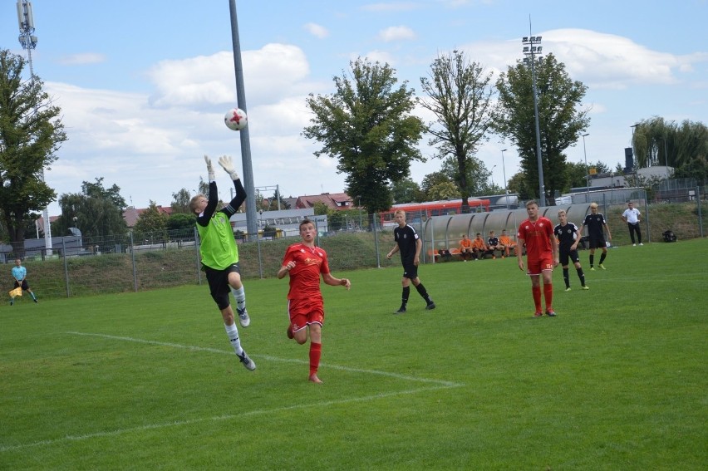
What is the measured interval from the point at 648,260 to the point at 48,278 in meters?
26.1

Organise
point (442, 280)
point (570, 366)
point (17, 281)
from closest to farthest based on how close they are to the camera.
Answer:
point (570, 366) < point (442, 280) < point (17, 281)

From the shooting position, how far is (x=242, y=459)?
6.44 meters

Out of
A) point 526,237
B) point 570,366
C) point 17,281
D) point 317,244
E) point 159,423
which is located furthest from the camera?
point 317,244

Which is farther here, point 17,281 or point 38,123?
point 38,123

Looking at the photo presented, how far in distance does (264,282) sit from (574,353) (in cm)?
2650

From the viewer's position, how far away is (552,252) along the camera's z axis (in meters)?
15.1

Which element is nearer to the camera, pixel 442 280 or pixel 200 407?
pixel 200 407

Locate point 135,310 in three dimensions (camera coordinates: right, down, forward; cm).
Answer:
(-681, 234, 2472)

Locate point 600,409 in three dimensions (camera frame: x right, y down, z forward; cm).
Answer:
(228, 160, 731)

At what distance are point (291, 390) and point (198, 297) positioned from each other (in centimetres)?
1985

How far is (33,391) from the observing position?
10.6 meters

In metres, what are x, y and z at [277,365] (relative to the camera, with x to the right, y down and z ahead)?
(-1.10, 1.87, 11.41)

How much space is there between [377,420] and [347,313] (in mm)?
10749

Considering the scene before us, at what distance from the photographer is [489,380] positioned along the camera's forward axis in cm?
907

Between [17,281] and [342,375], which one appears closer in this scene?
[342,375]

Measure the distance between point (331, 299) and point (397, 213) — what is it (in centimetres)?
621

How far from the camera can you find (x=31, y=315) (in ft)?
85.4

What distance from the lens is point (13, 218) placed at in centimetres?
4234

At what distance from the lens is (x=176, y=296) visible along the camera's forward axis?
3031 cm

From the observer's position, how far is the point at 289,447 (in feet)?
22.1

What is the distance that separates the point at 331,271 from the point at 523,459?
35502mm

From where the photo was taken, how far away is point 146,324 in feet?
63.3
